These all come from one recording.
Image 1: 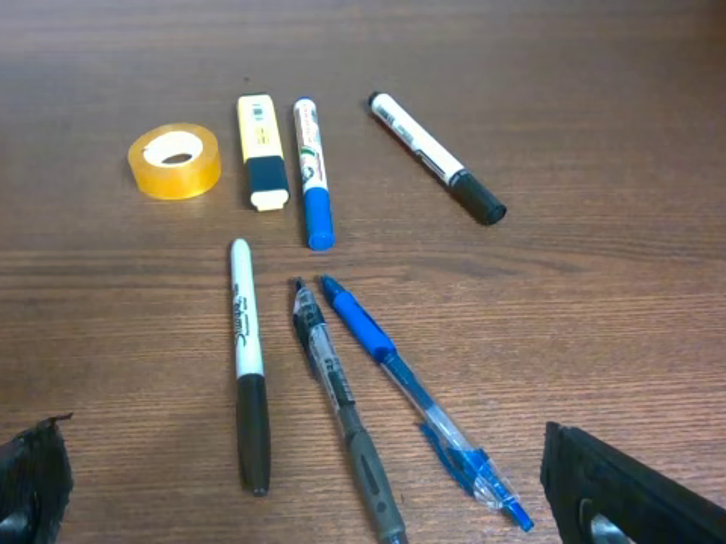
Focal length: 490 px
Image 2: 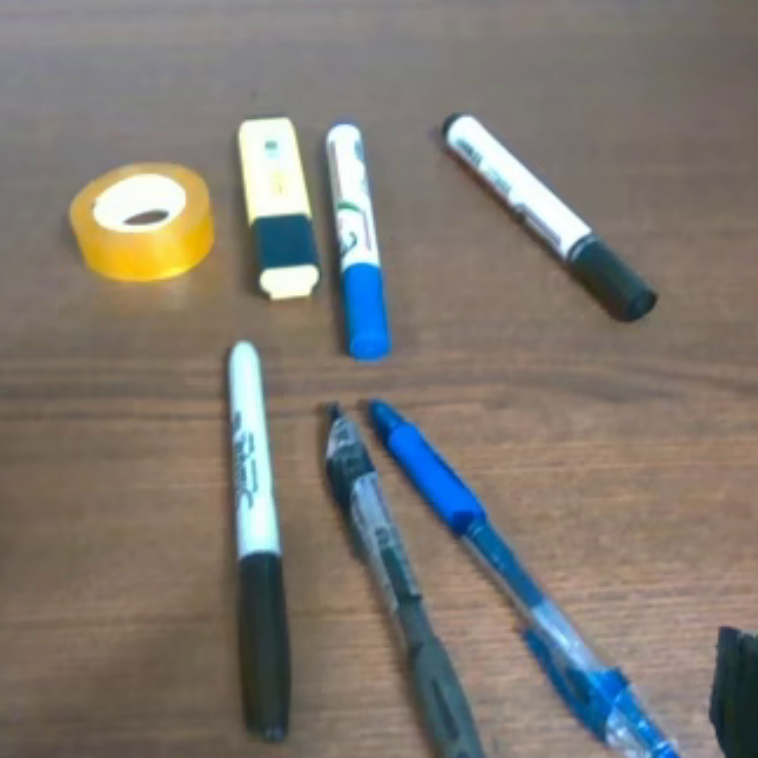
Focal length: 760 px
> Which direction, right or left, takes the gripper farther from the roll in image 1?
right
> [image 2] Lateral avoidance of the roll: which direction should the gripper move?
right
